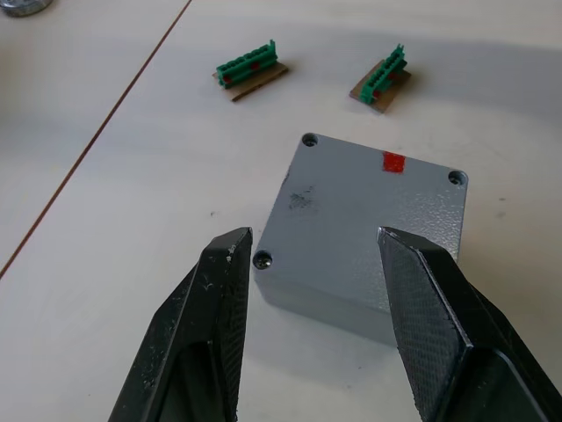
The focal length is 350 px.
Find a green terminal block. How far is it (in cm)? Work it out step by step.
Position in the image: (237, 70)
Opposite edges: (218, 79), (275, 51)
Apparent span = √((275 - 218)² + (79 - 51)²) = 64 px
Actual span ≈ 4.7 cm
Distance from the camera = focal length · actual span / apparent span = 350 · 4.7 / 64 = 25.7 cm
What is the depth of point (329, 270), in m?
0.132
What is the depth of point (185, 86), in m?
0.256
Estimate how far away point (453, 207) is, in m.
0.140
